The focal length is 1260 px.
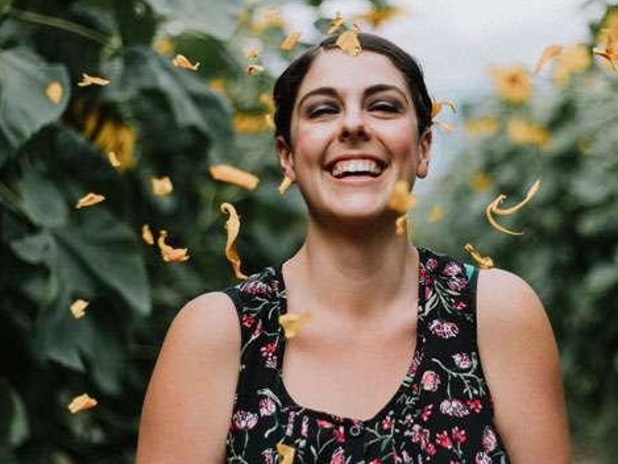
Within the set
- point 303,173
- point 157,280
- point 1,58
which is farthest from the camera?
point 157,280

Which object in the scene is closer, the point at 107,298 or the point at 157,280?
the point at 107,298

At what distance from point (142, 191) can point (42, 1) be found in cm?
78

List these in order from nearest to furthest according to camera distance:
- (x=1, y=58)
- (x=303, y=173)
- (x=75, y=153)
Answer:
(x=303, y=173) → (x=1, y=58) → (x=75, y=153)

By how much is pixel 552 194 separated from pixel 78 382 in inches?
119

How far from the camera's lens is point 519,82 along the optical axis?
518 cm

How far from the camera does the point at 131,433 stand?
3266mm

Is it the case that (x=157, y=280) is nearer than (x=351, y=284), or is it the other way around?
(x=351, y=284)

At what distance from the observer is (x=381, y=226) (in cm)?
159

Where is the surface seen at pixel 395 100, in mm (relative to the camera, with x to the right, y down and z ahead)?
(109, -164, 1571)

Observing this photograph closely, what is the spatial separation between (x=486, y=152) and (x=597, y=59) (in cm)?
158

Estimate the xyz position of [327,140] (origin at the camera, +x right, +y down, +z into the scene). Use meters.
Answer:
(0.02, -0.11, 1.54)

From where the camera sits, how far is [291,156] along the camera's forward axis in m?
1.66

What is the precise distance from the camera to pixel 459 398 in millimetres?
1556

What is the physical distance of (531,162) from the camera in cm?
564

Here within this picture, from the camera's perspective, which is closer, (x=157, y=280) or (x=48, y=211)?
(x=48, y=211)

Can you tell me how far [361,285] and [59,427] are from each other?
148 cm

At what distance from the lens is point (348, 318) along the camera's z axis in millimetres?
1615

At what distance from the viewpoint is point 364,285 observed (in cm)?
162

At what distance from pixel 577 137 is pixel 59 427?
2858mm

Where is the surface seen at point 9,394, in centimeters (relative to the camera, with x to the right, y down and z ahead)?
(-56, 31, 239)

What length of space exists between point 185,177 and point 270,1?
90 cm

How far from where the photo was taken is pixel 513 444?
5.14ft
